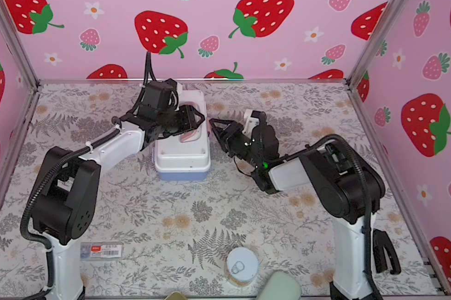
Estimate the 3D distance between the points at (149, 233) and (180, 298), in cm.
18.8
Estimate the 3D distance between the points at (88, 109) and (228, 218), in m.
0.59
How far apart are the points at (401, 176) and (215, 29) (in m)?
0.73
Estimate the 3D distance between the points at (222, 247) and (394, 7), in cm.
87.2
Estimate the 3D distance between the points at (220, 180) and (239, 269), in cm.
26.9
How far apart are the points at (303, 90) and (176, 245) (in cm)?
71.4
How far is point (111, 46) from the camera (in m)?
1.16
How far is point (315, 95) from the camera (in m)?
1.21
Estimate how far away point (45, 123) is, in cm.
112.0
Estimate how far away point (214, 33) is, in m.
1.14
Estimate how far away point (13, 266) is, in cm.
83.5
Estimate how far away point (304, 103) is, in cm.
118.2
